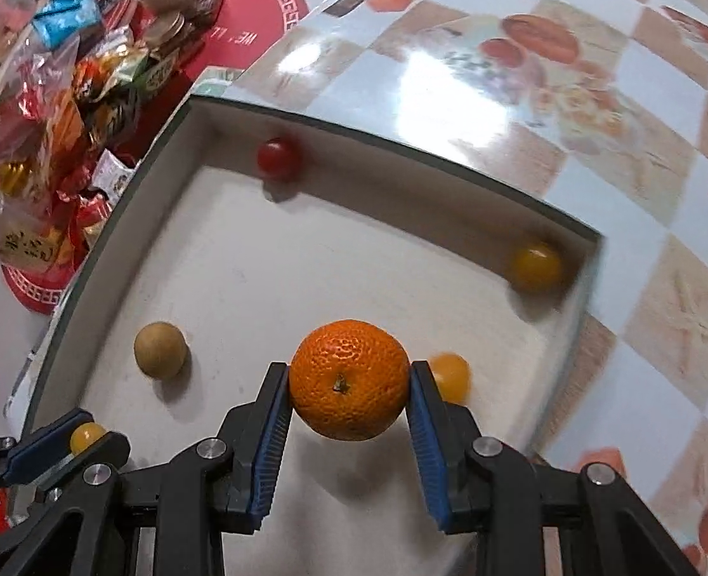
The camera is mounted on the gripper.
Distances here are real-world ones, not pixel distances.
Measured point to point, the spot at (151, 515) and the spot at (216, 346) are 0.113m apart.
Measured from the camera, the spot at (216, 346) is 0.173m away.
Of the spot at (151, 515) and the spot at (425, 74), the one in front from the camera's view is the spot at (151, 515).
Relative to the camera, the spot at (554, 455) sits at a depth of 0.138m.
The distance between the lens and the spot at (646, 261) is 0.145m.
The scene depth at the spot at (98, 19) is 0.466m.
